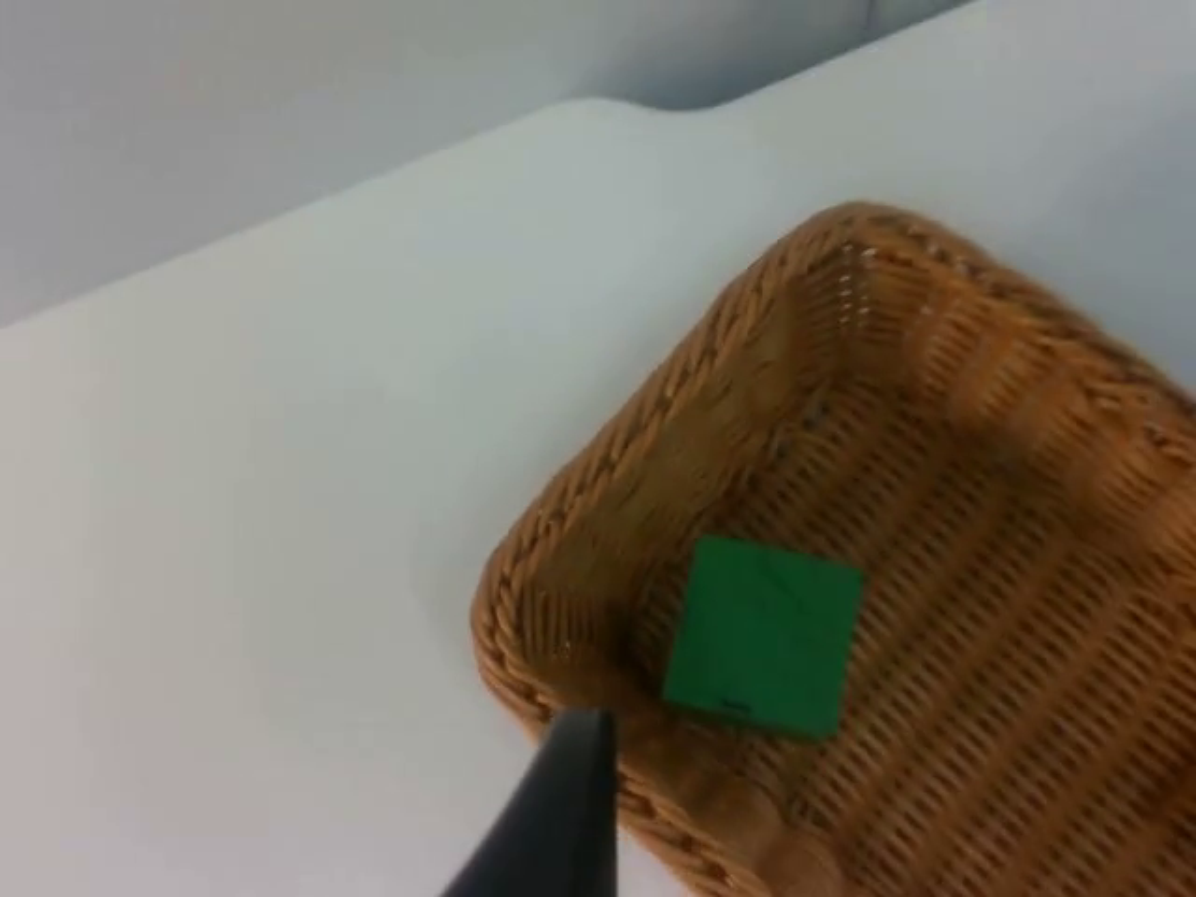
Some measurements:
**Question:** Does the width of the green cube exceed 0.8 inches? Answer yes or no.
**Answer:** yes

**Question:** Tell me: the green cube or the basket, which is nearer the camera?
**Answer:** The green cube.

